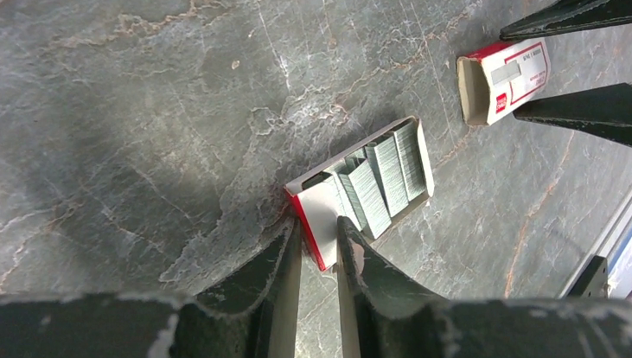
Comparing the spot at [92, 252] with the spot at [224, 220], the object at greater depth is the spot at [224, 220].
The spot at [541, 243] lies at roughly 30.5 cm from the camera.
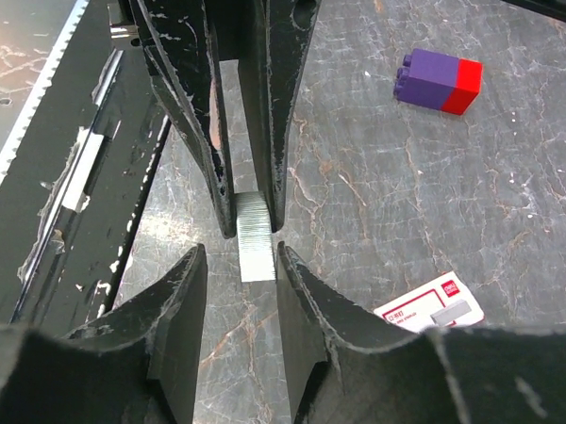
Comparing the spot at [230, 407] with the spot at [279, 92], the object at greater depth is the spot at [230, 407].
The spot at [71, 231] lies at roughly 29.9 cm from the camera.
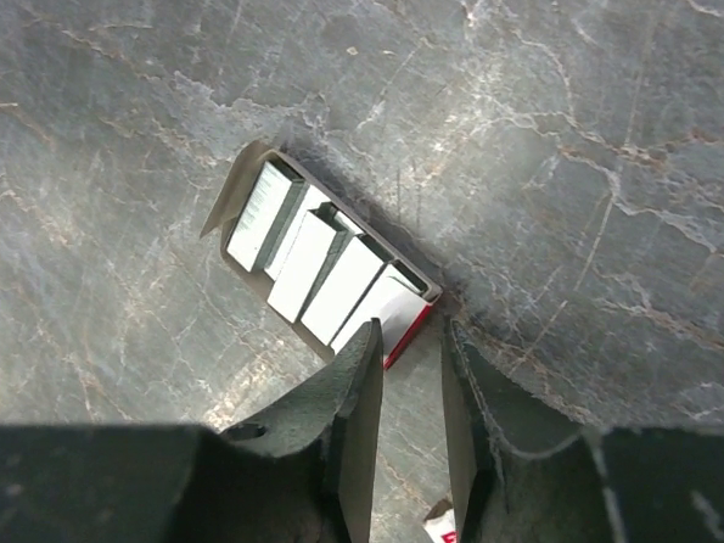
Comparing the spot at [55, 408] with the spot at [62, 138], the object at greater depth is the spot at [55, 408].
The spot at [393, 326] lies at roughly 15.5 cm from the camera.
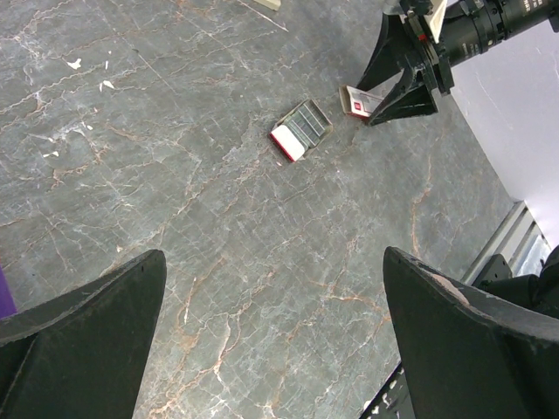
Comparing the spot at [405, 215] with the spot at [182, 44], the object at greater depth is the spot at [405, 215].
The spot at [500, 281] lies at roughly 47.1 cm from the camera.
